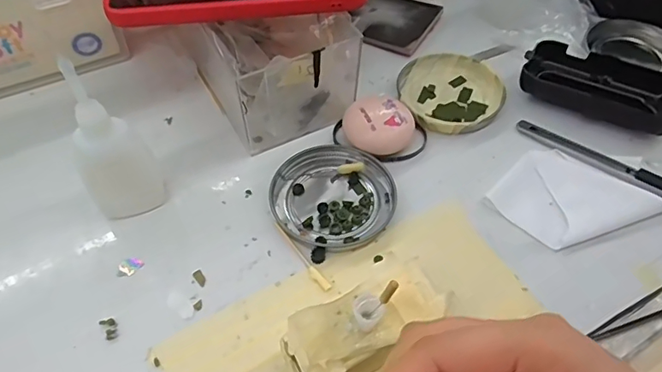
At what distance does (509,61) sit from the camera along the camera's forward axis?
417mm

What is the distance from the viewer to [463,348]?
0.549ft

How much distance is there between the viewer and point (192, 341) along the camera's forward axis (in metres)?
0.278

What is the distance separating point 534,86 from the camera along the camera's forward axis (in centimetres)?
37.6

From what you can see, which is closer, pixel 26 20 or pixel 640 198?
pixel 640 198

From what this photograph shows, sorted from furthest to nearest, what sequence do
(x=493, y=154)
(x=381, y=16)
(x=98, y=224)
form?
(x=381, y=16)
(x=493, y=154)
(x=98, y=224)

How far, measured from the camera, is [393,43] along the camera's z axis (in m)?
0.422

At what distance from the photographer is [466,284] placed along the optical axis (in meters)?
0.300

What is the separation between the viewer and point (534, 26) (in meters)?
0.440

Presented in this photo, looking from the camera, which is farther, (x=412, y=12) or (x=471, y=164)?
(x=412, y=12)

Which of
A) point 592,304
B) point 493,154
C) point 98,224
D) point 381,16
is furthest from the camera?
point 381,16

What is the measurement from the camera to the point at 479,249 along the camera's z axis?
12.35 inches

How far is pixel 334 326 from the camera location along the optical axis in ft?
0.817

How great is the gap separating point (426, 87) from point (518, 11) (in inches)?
4.85

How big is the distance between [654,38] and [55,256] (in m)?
0.484

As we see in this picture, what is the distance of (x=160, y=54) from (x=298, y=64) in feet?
0.542

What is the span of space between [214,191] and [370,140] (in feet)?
0.360

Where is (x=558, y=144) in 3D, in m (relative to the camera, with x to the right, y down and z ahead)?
(0.161, -0.029, 0.361)

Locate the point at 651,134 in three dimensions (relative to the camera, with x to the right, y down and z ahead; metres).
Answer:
(0.225, -0.036, 0.359)

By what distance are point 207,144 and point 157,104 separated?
0.059 m

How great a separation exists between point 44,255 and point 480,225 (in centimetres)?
27.0

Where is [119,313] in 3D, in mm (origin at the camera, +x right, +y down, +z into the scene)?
(-119, 71, 287)

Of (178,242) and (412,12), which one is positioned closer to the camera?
(178,242)
